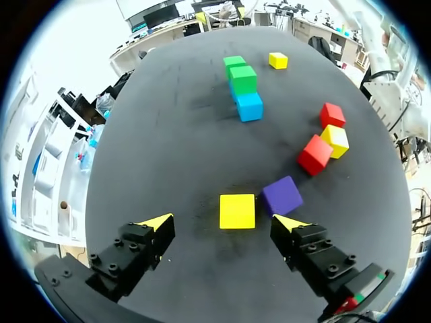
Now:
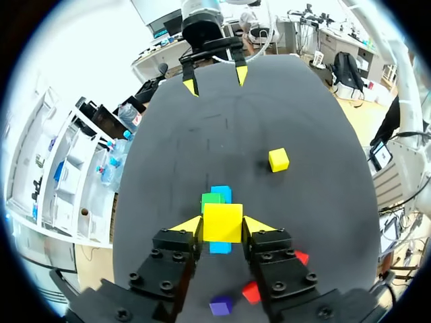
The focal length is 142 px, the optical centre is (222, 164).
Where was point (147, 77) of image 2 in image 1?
[124, 71]
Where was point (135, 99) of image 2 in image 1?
[113, 88]
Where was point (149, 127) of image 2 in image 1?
[144, 70]
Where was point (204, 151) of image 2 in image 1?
[208, 64]
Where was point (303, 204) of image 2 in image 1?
[310, 86]
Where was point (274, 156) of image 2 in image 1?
[274, 54]
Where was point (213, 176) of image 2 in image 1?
[222, 74]
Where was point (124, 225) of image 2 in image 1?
[106, 152]
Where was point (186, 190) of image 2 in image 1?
[194, 86]
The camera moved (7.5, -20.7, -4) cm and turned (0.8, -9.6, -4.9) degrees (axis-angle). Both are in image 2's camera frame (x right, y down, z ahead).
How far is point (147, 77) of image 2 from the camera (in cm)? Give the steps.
Match in image 1: (124, 71)
Lens distortion: too large to triangulate
Depth ≈ 217.3 cm
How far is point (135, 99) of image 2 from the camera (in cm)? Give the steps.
Match in image 1: (113, 88)
Lens distortion: too large to triangulate
Depth ≈ 158.5 cm
